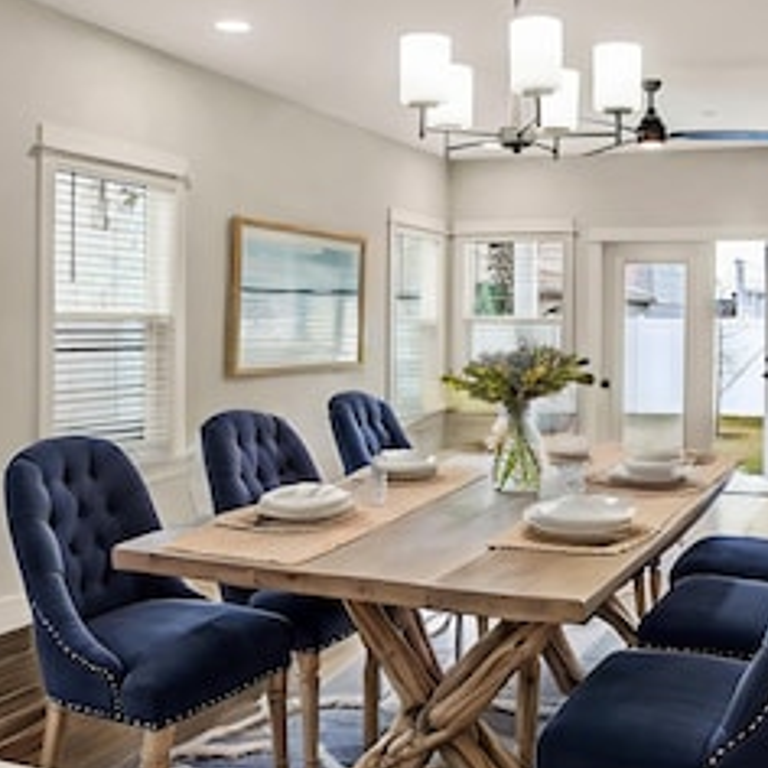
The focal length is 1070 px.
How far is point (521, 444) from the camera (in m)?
3.09
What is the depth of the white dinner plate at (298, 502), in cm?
258.0
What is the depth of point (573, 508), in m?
2.43
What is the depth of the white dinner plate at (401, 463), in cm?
326.5
